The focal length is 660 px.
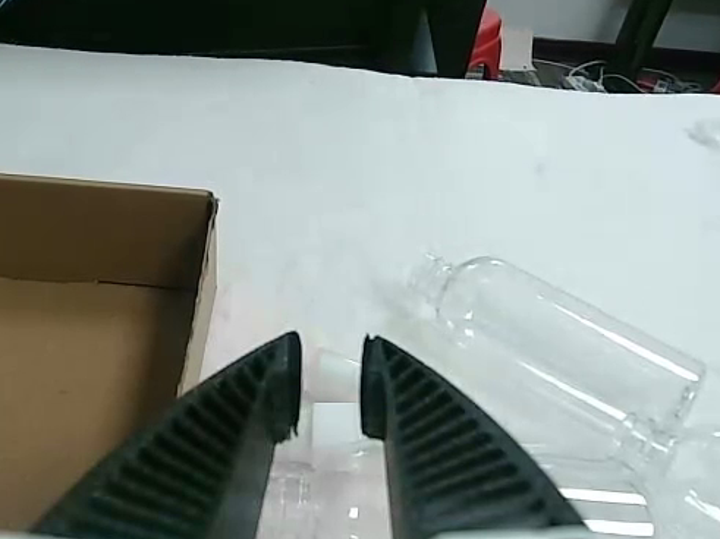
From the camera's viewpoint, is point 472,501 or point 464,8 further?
point 464,8

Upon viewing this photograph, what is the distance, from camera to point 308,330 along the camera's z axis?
0.280 m

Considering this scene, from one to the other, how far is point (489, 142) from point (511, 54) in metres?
1.689

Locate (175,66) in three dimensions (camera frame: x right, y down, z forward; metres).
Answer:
(-0.121, -0.133, 0.427)

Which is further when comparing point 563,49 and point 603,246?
point 563,49

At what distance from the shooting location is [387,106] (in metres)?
0.431

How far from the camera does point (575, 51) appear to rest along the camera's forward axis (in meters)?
2.072

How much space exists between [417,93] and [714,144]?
203 mm

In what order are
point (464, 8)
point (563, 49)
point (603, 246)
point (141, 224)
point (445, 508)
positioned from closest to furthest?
point (445, 508) → point (141, 224) → point (603, 246) → point (464, 8) → point (563, 49)

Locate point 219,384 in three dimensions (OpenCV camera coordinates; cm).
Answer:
(-2.5, 2.0, 11.7)

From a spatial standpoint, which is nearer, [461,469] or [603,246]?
[461,469]

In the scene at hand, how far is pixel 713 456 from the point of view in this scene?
0.869ft

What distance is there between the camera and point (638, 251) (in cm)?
35.6

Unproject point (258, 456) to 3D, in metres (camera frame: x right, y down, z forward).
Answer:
(-0.017, 0.032, 0.113)

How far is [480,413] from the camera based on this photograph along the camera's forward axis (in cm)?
11.2

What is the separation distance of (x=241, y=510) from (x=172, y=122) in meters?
0.320

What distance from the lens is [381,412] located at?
4.83 inches

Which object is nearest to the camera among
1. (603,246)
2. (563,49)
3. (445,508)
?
(445,508)

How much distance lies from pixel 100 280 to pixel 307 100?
0.203 meters

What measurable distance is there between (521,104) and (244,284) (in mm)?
260

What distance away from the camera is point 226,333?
0.273m

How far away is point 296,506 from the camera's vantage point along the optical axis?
0.731 ft

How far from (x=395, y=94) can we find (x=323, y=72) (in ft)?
0.172
